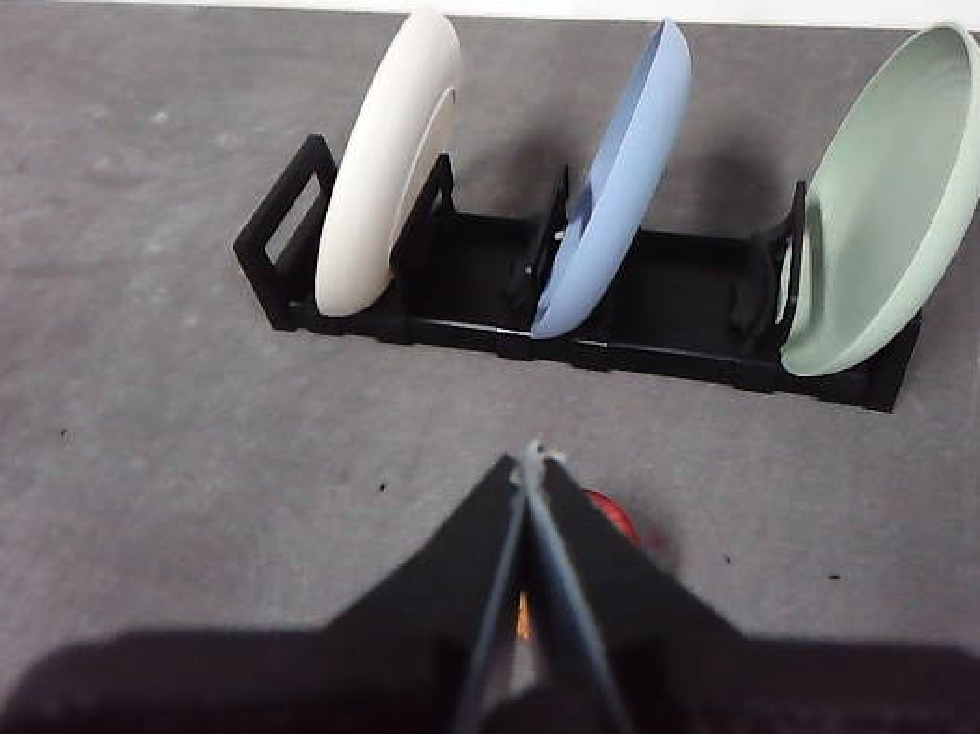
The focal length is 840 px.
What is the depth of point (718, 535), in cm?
44.7
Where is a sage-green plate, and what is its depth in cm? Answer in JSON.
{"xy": [900, 174], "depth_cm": 48.0}
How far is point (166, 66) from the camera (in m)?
0.82
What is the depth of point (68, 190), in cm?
69.8
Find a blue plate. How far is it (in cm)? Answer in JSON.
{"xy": [643, 127], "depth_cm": 40.3}
